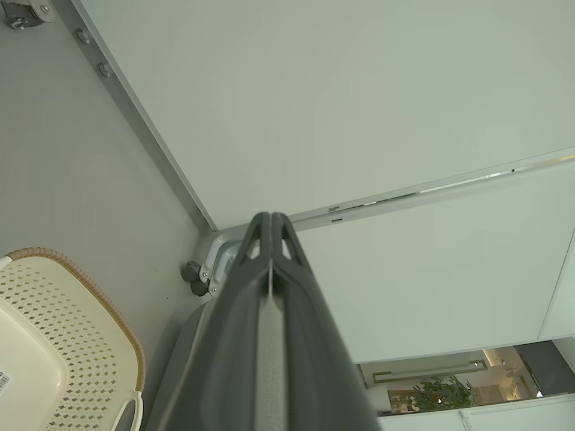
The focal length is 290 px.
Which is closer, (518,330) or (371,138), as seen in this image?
(371,138)

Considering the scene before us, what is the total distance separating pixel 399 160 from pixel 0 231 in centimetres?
89.2

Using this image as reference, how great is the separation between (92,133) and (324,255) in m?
0.804

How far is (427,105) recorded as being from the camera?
2.415ft

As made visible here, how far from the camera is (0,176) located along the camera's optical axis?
17.10 inches

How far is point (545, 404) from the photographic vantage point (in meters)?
3.158

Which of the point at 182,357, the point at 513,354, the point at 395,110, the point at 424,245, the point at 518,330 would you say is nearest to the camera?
the point at 182,357

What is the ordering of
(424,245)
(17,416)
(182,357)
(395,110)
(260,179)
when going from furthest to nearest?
(424,245) → (260,179) → (395,110) → (182,357) → (17,416)

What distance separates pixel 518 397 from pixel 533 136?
4.214 m

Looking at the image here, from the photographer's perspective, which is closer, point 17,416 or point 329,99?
point 17,416

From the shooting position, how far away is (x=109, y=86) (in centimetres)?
72.8

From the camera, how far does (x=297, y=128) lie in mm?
774

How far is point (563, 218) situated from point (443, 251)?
0.361 meters

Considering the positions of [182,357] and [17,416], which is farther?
[182,357]

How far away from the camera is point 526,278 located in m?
1.123

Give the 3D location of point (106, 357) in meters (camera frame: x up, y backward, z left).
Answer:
(-0.237, -0.464, 0.299)

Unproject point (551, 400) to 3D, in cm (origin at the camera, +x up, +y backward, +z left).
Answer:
(-194.4, -315.4, -276.3)

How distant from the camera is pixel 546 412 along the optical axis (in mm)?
3126

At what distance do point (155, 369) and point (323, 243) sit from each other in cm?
63.1

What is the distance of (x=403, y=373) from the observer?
4346 mm

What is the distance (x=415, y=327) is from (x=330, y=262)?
571 millimetres

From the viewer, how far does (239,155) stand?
82.5 cm

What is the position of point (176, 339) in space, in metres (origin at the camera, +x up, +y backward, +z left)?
(-0.337, -0.780, 0.299)
